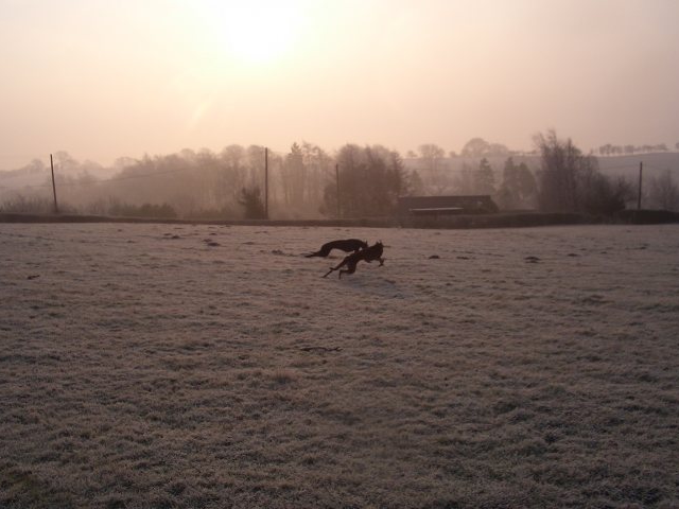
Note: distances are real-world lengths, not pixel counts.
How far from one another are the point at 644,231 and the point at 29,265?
77.8 ft

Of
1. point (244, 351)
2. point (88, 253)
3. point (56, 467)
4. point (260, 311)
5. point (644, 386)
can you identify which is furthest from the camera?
point (88, 253)

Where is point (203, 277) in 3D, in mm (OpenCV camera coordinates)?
(-2307, 386, 9678)

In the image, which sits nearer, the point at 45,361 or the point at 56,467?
the point at 56,467

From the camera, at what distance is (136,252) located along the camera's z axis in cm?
1231

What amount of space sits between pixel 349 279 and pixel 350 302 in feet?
6.15

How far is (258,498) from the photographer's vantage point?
3.37 metres

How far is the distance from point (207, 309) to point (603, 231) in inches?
839

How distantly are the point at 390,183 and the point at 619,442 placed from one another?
61.0 m

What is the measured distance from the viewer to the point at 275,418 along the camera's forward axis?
4.35 meters

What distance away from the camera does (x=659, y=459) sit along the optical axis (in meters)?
3.69

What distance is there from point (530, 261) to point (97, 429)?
10.7m

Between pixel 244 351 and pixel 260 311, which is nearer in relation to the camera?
pixel 244 351

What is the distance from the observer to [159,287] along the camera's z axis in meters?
8.67

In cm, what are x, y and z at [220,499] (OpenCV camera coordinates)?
(-70, 145, 336)

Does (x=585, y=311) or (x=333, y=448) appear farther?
(x=585, y=311)

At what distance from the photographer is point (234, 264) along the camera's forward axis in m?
11.2

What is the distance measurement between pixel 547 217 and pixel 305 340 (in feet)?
109

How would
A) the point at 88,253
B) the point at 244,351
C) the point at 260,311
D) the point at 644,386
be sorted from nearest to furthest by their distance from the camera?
the point at 644,386
the point at 244,351
the point at 260,311
the point at 88,253

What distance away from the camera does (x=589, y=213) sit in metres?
40.6

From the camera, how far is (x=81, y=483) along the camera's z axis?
3507 mm

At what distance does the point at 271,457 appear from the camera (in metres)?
3.79

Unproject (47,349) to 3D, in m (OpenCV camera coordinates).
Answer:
(-2.94, 0.96, 5.77)
